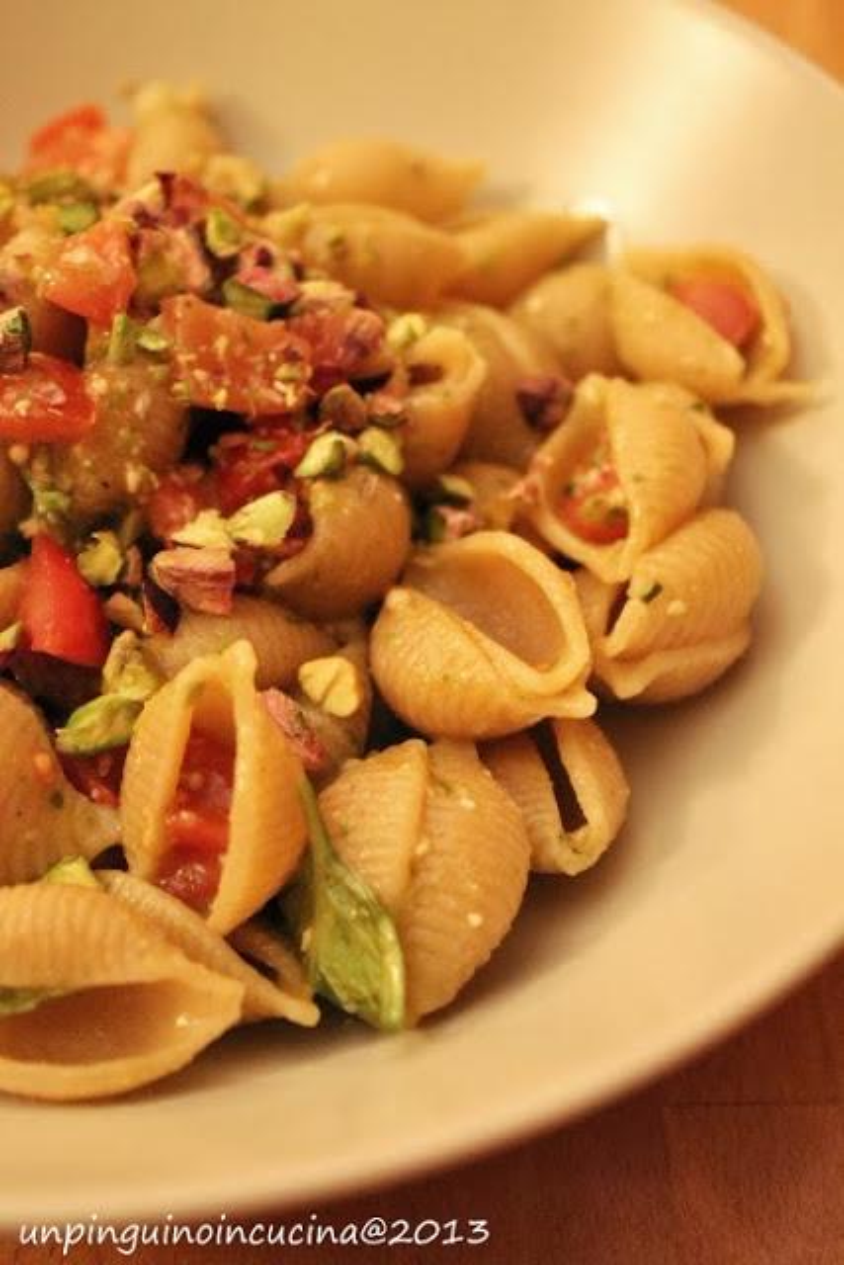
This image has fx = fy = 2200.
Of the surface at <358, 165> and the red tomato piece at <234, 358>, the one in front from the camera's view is the red tomato piece at <234, 358>.
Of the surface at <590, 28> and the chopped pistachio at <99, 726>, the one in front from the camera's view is the chopped pistachio at <99, 726>.
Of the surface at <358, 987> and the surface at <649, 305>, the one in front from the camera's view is the surface at <358, 987>.
